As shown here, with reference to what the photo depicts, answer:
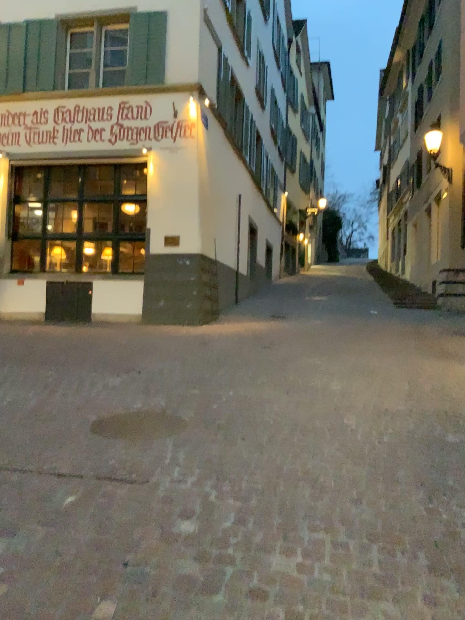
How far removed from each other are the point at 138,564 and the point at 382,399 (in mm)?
3380

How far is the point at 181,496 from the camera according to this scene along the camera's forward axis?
2.72 metres

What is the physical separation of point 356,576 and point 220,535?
618mm

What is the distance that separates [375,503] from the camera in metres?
2.72

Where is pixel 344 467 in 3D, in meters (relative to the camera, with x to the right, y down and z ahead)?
(0.70, 1.02, 3.19)

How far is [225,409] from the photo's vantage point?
4.32 meters

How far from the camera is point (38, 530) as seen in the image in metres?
2.35

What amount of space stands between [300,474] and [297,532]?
2.20 feet

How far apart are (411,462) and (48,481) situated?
2228mm

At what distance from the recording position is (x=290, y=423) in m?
4.03

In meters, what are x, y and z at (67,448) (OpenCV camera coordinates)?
(-1.07, 0.94, 3.36)

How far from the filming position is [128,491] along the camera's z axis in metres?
2.76

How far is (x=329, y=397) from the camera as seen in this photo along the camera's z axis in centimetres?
489

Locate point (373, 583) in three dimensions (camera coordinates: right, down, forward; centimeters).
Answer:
(56, 112, 206)

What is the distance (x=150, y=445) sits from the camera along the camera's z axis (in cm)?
345

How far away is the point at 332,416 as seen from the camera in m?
4.30
